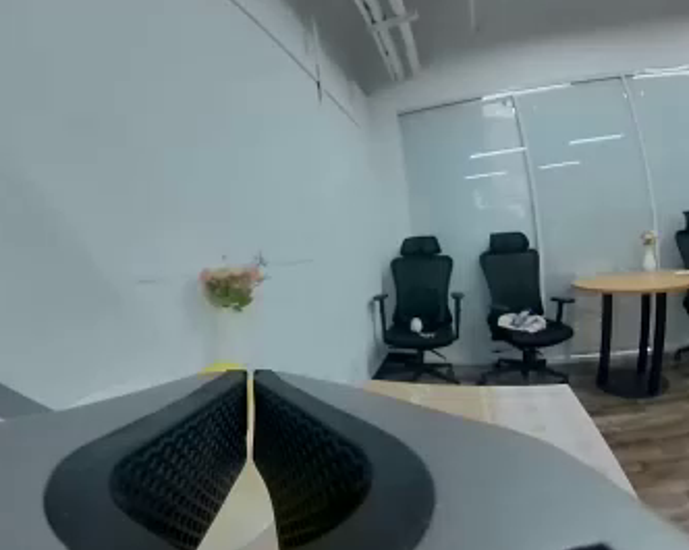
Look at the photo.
Estimate how far from the lens the flower vase at pixel [229, 291] is. Answer in a sentence.
The camera is 0.82 meters from the flower vase at pixel [229, 291].
Does pixel [420, 331] lie beyond 4 meters of the camera? (Y/N)
N
Pixel [467, 94]: more than 6 meters from the lens or not? (Y/N)
N
